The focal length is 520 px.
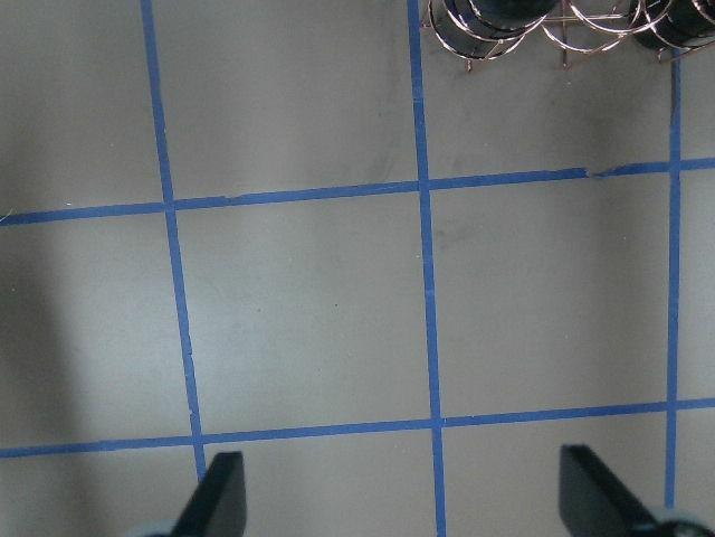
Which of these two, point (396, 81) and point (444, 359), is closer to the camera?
point (396, 81)

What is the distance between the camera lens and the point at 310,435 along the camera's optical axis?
52.8 cm

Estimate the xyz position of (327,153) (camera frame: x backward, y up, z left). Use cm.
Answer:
(-48.6, 10.5, 3.4)

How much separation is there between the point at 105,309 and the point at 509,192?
0.410 metres

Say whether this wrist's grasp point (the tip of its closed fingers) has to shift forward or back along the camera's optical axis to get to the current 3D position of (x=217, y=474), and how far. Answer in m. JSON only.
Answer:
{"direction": "back", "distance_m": 0.031}

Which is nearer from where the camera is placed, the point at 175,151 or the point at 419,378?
the point at 175,151

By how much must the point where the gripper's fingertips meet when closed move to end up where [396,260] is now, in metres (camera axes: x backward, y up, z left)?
(-0.341, 0.065, -0.020)

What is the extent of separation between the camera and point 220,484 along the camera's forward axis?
12.3 cm

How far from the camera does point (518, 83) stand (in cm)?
47.5

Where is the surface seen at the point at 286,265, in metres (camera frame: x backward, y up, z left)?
(-0.502, -0.001, 0.075)

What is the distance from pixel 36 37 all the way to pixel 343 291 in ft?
1.209

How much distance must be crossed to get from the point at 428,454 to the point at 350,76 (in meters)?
0.381

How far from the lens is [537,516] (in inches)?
21.22

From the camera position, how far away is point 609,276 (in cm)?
50.2

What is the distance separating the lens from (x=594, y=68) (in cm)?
47.3

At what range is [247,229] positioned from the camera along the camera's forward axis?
1.631 feet

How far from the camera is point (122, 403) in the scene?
0.524m

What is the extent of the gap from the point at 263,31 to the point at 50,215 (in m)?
0.268

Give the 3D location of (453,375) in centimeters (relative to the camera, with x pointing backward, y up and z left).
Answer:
(-51.7, -11.0, -8.9)

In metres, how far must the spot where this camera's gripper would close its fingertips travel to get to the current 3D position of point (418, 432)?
0.386

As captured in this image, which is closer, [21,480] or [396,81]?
[396,81]

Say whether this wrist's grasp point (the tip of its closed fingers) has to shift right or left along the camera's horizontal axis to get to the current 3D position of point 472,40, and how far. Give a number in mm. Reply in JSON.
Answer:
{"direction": "right", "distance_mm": 70}

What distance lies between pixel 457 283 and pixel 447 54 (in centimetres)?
21.4

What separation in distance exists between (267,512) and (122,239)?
1.038ft

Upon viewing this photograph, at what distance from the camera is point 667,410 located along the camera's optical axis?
1.710ft
